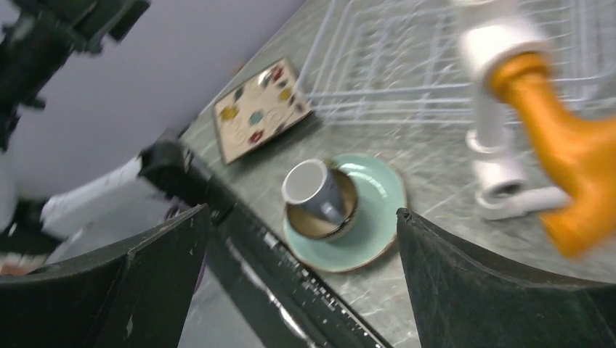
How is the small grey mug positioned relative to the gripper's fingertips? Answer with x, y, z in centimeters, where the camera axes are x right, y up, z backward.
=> (0.2, -0.5, -27.9)
